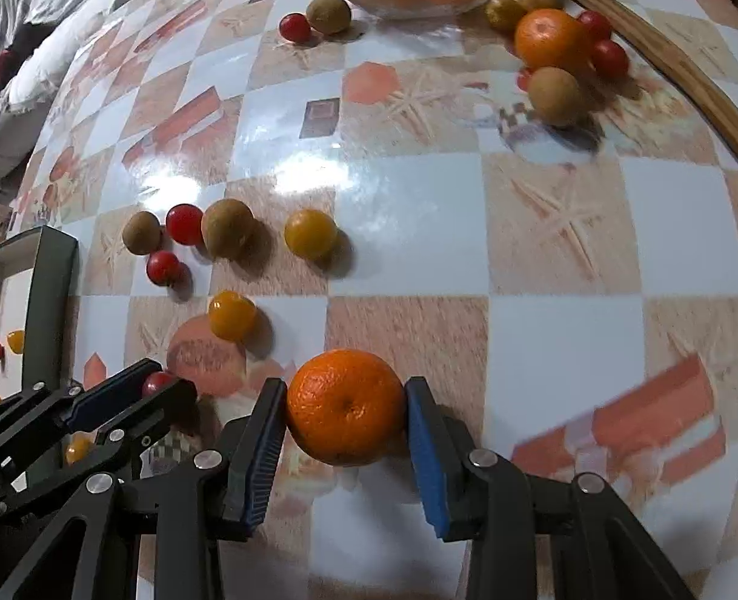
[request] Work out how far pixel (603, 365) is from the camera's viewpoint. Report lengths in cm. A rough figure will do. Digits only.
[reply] 12
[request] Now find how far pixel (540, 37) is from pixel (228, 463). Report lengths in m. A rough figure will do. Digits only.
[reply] 0.19
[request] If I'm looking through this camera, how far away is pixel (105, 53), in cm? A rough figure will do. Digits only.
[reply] 30
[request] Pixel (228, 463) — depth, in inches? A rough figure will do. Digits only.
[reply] 3
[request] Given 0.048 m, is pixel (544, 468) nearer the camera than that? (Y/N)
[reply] N.
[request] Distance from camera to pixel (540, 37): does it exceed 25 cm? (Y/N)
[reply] N.
